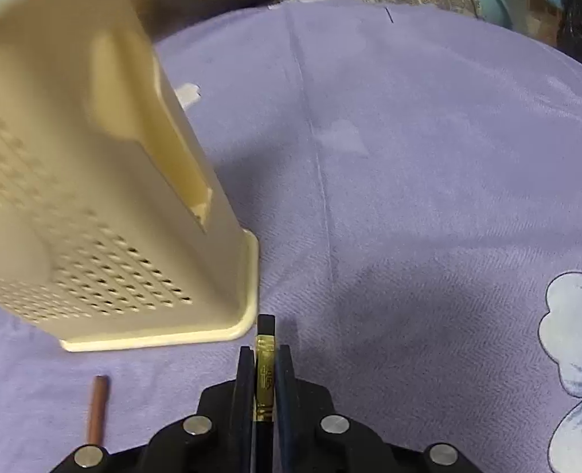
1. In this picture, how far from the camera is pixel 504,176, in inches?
I'd estimate 6.6in.
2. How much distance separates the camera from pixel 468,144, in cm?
I'd say 18.8cm.
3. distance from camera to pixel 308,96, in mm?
Close to 259mm.
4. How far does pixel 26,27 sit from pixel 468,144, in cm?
That's roughly 21.3cm.
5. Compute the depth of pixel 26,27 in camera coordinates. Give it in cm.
Its depth is about 4.6cm.
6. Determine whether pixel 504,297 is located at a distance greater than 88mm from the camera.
Yes
